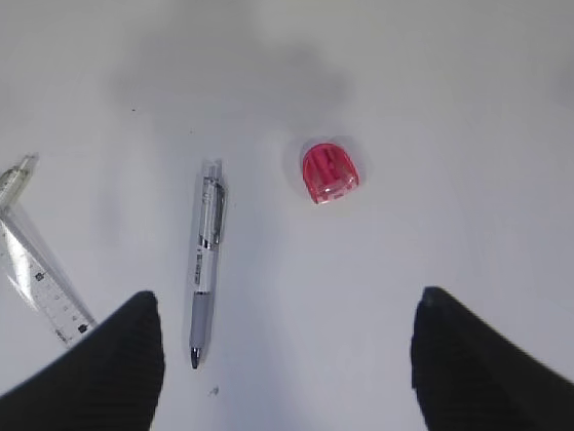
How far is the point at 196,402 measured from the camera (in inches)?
14.89

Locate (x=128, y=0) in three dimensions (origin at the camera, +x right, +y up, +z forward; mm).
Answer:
(-120, 163, 379)

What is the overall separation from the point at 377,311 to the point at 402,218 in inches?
2.77

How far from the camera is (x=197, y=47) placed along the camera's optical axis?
0.376m

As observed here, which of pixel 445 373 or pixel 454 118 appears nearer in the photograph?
pixel 445 373

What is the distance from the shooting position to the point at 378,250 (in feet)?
1.211

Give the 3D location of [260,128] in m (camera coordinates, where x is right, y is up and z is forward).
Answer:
(-0.020, 0.065, 0.374)

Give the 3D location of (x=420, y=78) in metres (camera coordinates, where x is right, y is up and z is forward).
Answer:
(0.098, 0.100, 0.366)

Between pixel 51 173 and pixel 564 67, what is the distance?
384mm

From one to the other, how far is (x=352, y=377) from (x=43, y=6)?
362 mm

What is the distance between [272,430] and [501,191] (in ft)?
0.786

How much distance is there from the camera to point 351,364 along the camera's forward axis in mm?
371

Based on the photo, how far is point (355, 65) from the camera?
36.9cm

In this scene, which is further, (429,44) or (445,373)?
(429,44)

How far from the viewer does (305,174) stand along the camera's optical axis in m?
0.361

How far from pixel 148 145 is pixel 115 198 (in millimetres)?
47

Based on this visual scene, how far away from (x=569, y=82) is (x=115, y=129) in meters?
0.333

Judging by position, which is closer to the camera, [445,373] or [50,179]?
[445,373]

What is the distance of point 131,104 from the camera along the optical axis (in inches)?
14.95

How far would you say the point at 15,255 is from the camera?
38.1cm

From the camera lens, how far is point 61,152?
0.383 m
